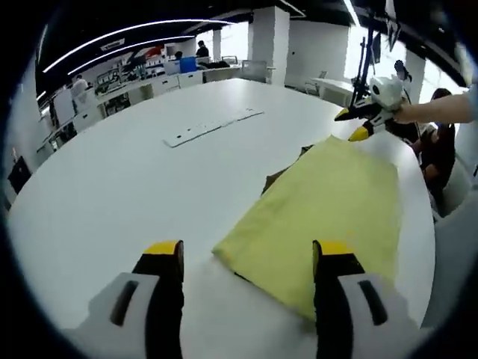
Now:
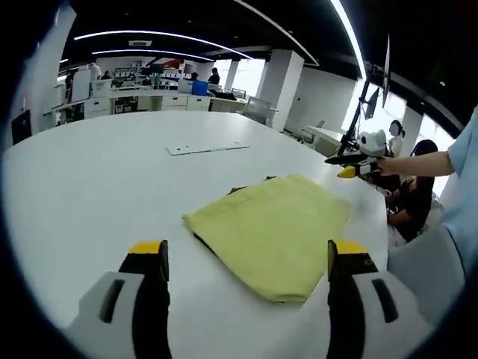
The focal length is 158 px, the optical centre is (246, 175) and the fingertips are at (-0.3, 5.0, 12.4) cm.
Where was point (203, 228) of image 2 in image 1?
[246, 260]
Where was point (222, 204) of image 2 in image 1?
[262, 210]
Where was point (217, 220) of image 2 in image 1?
[262, 237]
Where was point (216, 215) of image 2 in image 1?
[260, 231]
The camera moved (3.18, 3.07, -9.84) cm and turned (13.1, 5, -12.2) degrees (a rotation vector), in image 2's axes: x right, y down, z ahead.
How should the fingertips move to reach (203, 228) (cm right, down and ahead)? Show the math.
In image 1: (246, 260)
Lens distortion: small
With the camera's turn undone = (246, 260) rotated by (-13.1, -5, 12.2) degrees = (205, 311)
Shift in y = 311 - 228 = 83 px
Pixels from centre = 311 - 175 = 136 px
Depth = (focal length * move down - pixels from centre * move ahead) / shift = (158 * 3.07 - 136 * (-9.84)) / 83 = (485.06 - (-1338.24)) / 83 = 1823.3 / 83 = 22.0 cm
Right of the camera ~ -6.4 cm
Down from the camera ~ 7.9 cm
Offset = (right, down, depth) - fingertips = (-6.4, 7.9, 22.0) - (-0.3, 5.0, 12.4) = (-6.1, 2.9, 9.6) cm
Would the fingertips close on that exact spot? no
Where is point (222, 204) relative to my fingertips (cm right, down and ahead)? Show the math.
In image 1: (262, 210)
Lens distortion: small
With the camera's turn undone = (262, 210) rotated by (-13.1, -5, 12.2) degrees = (237, 252)
Shift in y = 252 - 204 = 48 px
Pixels from centre = 252 - 175 = 77 px
Depth = (focal length * move down - pixels from centre * move ahead) / shift = (158 * 3.07 - 77 * (-9.84)) / 48 = (485.06 - (-757.68)) / 48 = 1242.74 / 48 = 25.9 cm
Right of the camera ~ -4.1 cm
Down from the camera ~ 4.9 cm
Offset = (right, down, depth) - fingertips = (-4.1, 4.9, 25.9) - (-0.3, 5.0, 12.4) = (-3.8, -0.1, 13.5) cm
Would the fingertips close on that exact spot? no
